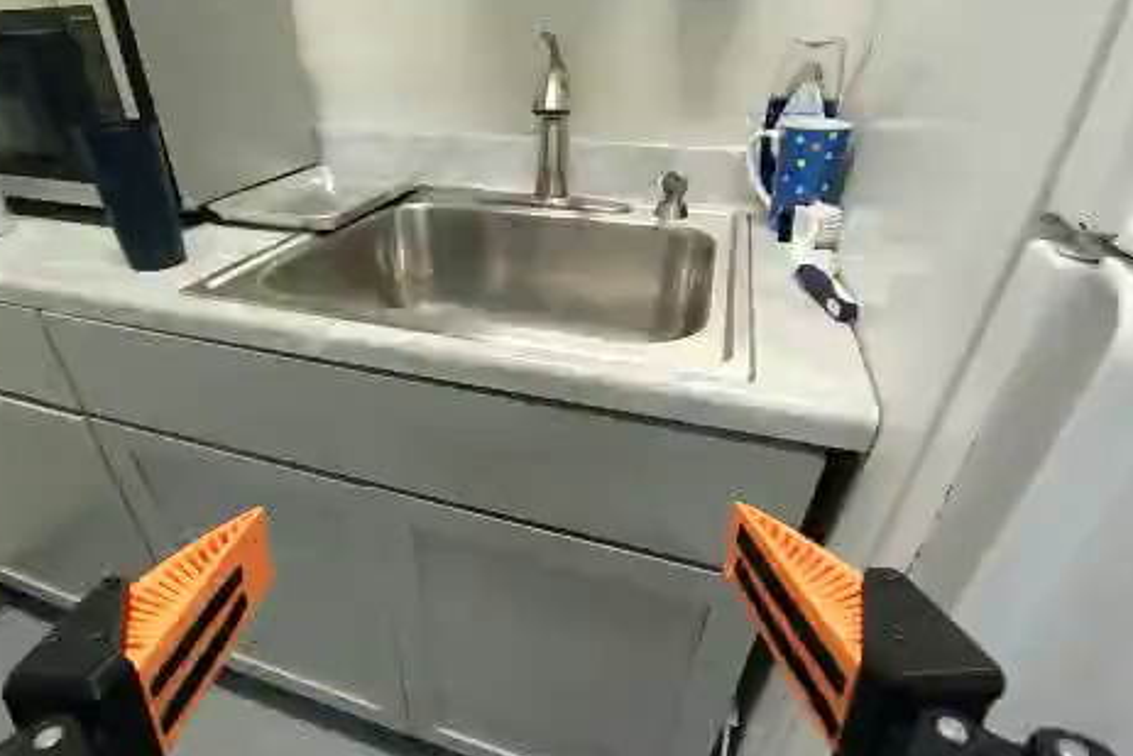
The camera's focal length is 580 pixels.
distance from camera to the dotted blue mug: 29.2 inches
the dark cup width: 3.1 inches
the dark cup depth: 25.9 inches
